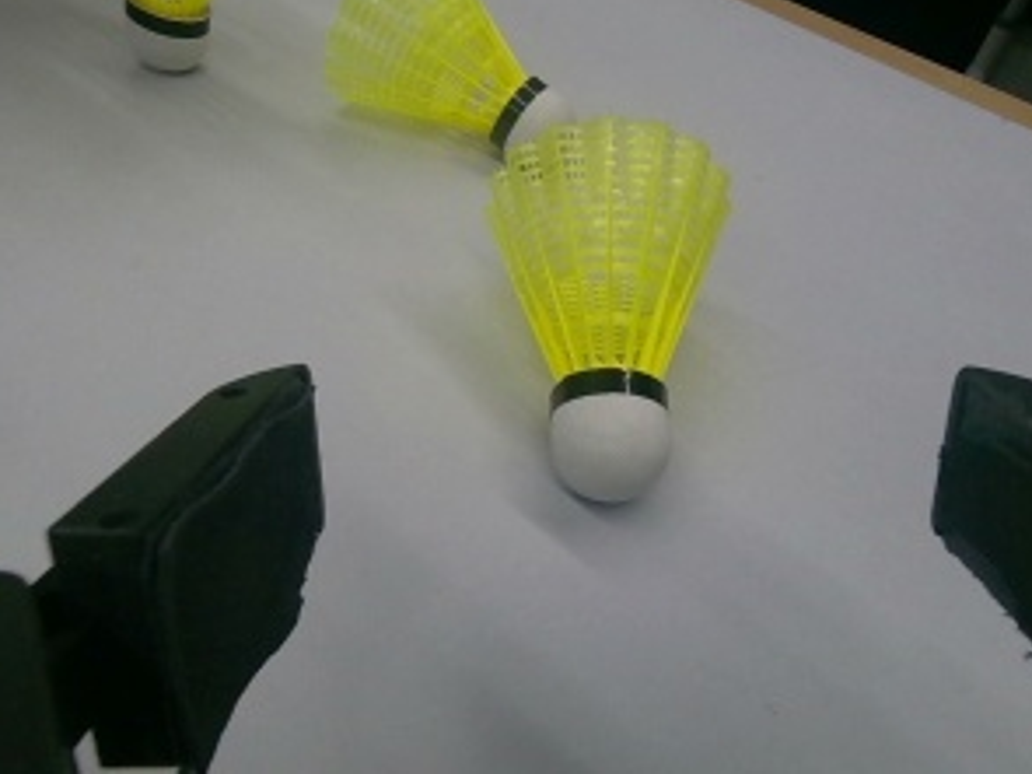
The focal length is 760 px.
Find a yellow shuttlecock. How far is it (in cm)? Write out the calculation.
Location: (606, 215)
Opposite edges: (549, 441), (629, 125)
Size in pixels = √((629 − 549)² + (441 − 125)²) = 326 px
Real size ≈ 7.3 cm
Distance from the camera = focal length × real size / size in pixels = 760 × 7.3 / 326 = 17.0 cm
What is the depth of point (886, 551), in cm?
17.5
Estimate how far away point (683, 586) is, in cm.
15.9
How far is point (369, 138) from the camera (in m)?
0.260
